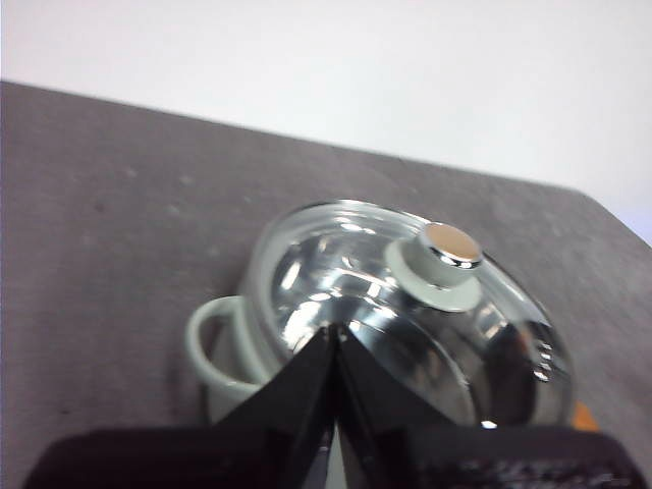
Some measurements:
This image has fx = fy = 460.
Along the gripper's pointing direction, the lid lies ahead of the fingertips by 144 mm.
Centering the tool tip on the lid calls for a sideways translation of 55 mm right.
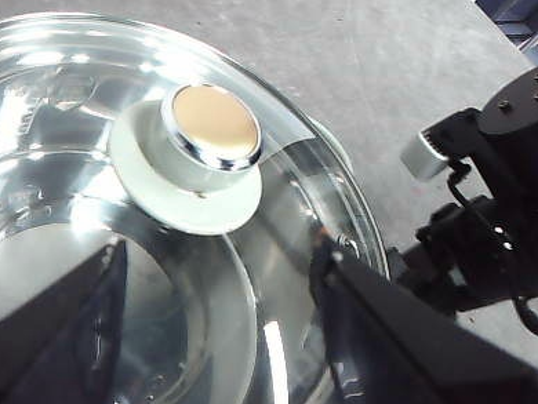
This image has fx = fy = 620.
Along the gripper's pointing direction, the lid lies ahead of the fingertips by 201 mm.
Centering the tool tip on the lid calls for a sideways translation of 93 mm left.
